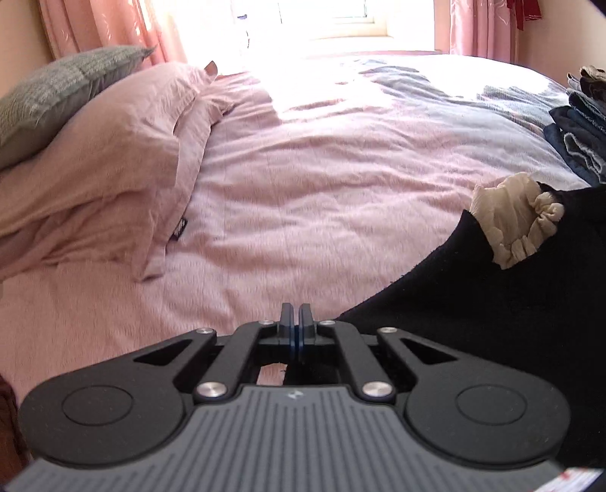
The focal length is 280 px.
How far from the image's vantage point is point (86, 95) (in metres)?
0.324

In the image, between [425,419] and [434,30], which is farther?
[434,30]

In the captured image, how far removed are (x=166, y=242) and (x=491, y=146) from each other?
1.694 ft

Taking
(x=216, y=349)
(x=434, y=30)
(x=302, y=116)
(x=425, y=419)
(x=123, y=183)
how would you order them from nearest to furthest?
(x=425, y=419)
(x=216, y=349)
(x=123, y=183)
(x=302, y=116)
(x=434, y=30)

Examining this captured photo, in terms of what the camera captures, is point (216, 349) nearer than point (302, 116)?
Yes

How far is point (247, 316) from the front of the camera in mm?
249

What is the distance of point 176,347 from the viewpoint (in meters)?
0.083

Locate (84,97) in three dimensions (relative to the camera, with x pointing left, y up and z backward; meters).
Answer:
(0.344, 0.238, -0.319)

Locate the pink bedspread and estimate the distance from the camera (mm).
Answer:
(322, 189), 354 mm

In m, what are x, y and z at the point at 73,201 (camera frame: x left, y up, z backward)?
(0.301, 0.058, -0.295)

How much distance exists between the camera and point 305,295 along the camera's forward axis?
9.82 inches

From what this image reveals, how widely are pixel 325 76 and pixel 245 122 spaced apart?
0.298 meters

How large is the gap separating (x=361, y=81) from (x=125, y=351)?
2.377ft

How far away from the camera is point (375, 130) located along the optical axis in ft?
1.458

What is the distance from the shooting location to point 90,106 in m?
0.306

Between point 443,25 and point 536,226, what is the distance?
5.435 feet

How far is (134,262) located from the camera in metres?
0.301

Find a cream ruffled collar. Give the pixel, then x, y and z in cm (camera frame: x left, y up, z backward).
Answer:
(515, 223), at (-21.2, 1.9, -21.4)

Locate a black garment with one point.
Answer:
(492, 322)

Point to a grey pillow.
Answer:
(57, 87)

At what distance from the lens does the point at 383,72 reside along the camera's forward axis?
0.652 m
